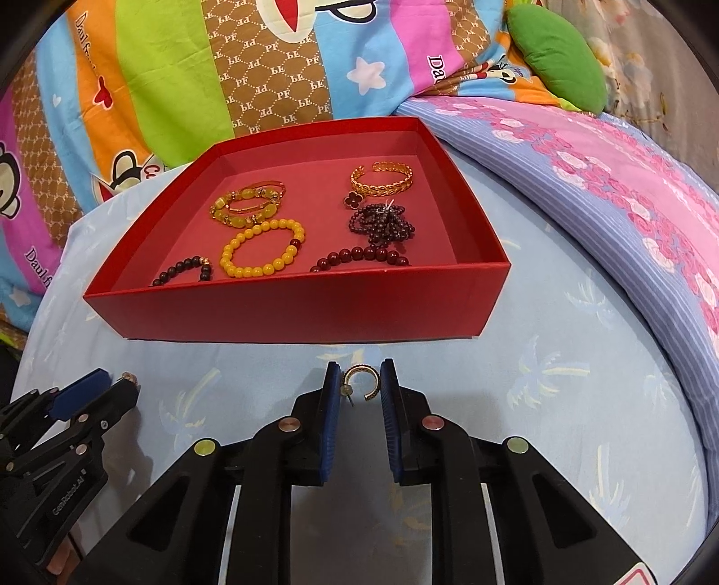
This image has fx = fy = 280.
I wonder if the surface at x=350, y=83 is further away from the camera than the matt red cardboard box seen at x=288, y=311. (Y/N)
Y
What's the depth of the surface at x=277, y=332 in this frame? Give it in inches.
5.1
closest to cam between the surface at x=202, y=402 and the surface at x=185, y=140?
surface at x=202, y=402
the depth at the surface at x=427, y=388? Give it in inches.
4.7
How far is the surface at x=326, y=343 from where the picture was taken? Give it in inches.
5.4
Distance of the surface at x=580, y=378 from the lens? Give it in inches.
4.3
